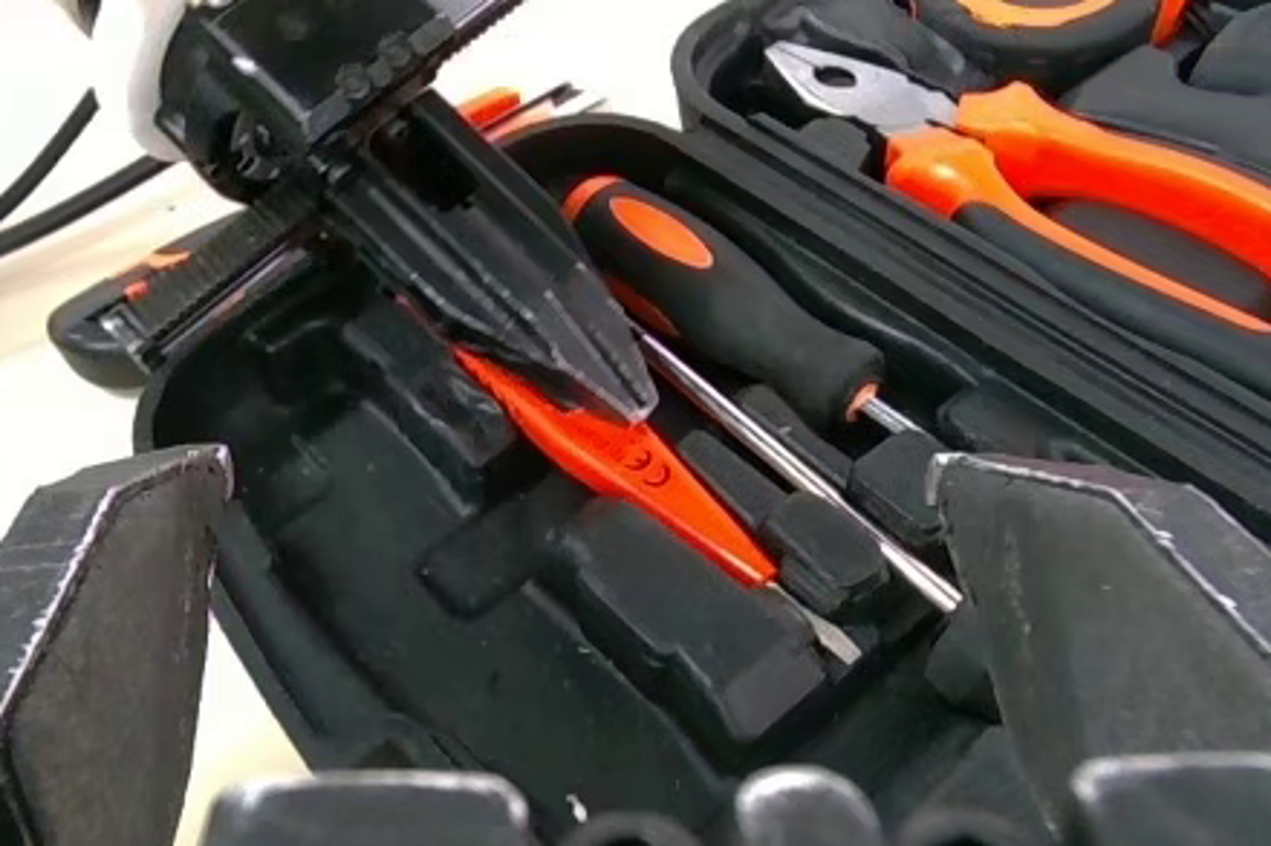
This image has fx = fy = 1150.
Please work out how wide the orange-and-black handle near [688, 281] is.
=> Approx. 2.2 centimetres.
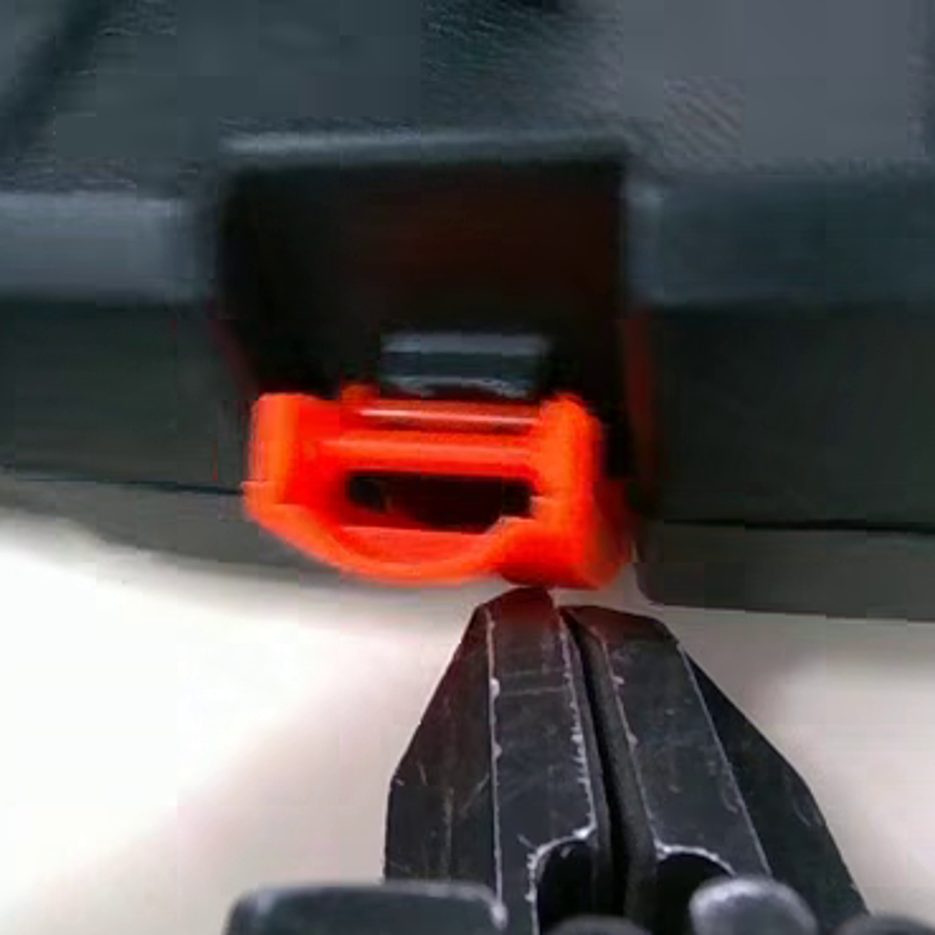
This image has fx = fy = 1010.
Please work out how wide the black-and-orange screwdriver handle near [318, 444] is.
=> Approx. 1.6 centimetres.
